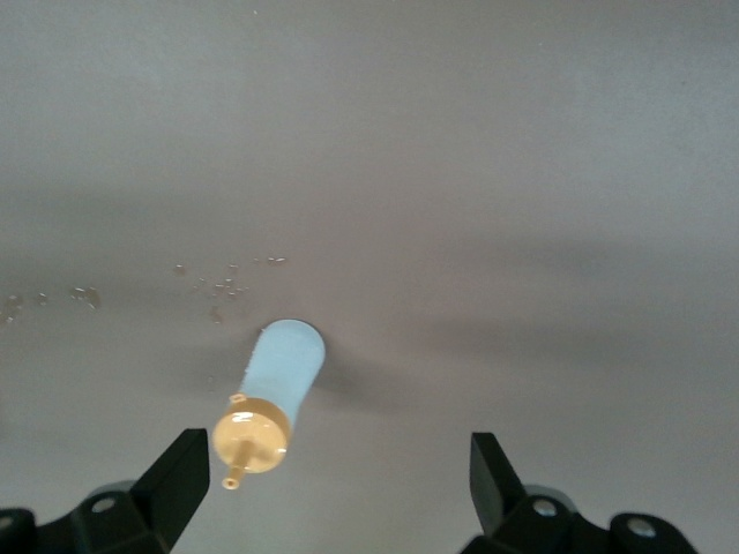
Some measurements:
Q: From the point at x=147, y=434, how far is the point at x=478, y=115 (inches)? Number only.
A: 19.5
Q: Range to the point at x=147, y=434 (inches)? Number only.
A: 20.1
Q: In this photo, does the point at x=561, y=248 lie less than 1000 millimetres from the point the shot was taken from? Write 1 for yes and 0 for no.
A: 1
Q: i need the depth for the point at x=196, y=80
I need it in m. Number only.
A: 0.399
